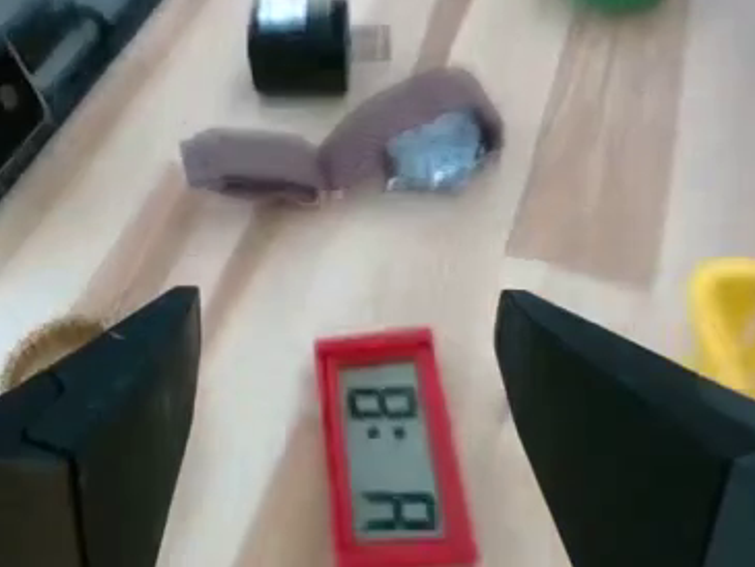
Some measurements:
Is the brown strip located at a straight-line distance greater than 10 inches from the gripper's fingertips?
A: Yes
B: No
B
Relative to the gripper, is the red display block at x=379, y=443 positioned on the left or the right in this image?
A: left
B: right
B
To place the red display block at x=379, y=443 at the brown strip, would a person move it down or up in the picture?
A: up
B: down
A
